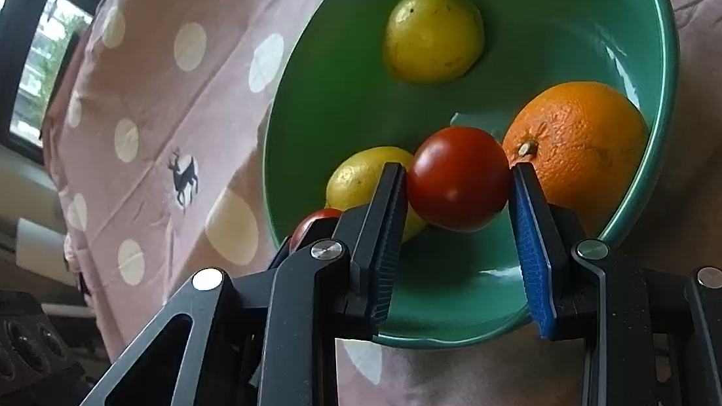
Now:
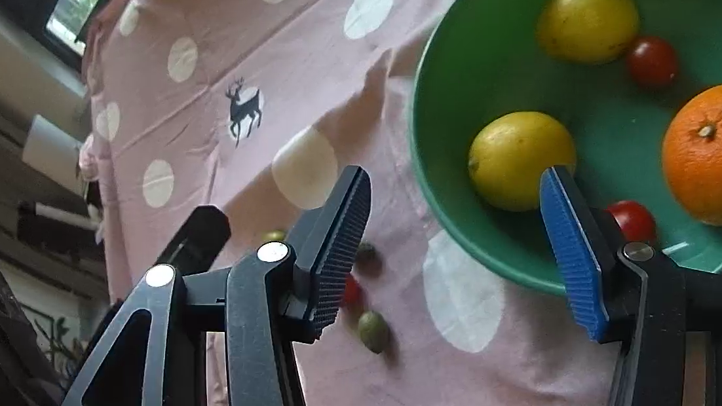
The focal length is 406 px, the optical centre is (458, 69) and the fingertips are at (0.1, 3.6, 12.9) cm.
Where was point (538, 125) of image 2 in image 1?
[378, 162]
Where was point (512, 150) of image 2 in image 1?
[352, 194]
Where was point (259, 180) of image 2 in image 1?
[199, 245]
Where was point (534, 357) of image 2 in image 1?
[414, 389]
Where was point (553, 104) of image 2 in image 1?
[408, 131]
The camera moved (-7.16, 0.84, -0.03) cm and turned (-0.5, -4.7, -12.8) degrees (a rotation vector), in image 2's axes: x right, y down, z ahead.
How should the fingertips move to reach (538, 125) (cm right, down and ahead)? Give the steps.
Match in image 1: (378, 162)
Lens distortion: small
Corrected for the turn = (378, 162) rotated by (0.5, 4.7, 12.8) degrees = (394, 141)
Parallax in x = 394 − 538 = -144 px
Pixels from centre = 394 − 458 = -64 px
Depth = (focal length × move right − pixels from centre × move ahead) / parallax = (406 × (-7.16) − (-64) × (-0.03)) / (-144) = (-2906.96 − 1.92) / (-144) = -2908.88 / (-144) = 20.2 cm
Right of the camera = (x − centre x) × depth / focal length = (538 − 458) × 20.2 / 406 = 4.0 cm
Down from the camera = (y − centre y) × depth / focal length = (125 − 69) × 20.2 / 406 = 2.8 cm
Offset = (right, down, depth) − fingertips = (4.0, 2.8, 20.2) − (0.1, 3.6, 12.9) = (3.9, -0.8, 7.3) cm
Between the fingers? no
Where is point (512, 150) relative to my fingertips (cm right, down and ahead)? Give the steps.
Match in image 1: (352, 194)
Lens distortion: small
Corrected for the turn = (352, 194) rotated by (0.5, 4.7, 12.8) degrees = (363, 165)
Parallax in x = 363 − 512 = -149 px
Pixels from centre = 363 − 458 = -95 px
Depth = (focal length × move right − pixels from centre × move ahead) / parallax = (406 × (-7.16) − (-95) × (-0.03)) / (-149) = (-2906.96 − 2.85) / (-149) = -2909.81 / (-149) = 19.5 cm
Right of the camera ≈ 2.7 cm
Down from the camera ≈ 4.0 cm
Offset = (right, down, depth) − fingertips = (2.7, 4.0, 19.5) − (0.1, 3.6, 12.9) = (2.6, 0.4, 6.6) cm
Between the fingers? no
